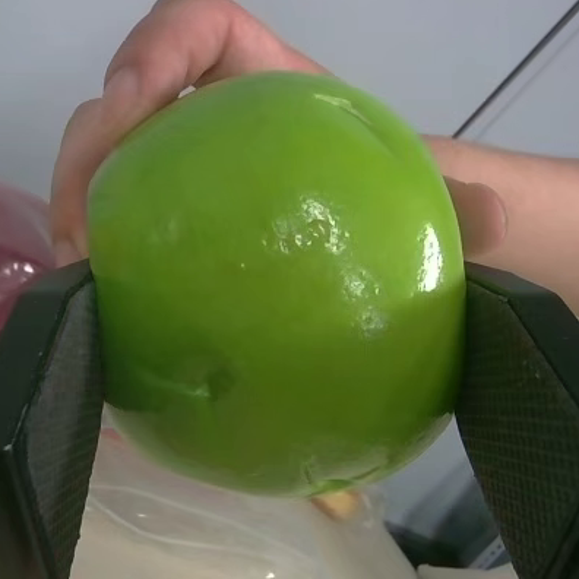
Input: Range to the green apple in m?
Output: 0.082 metres
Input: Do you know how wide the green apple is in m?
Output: 0.057 metres
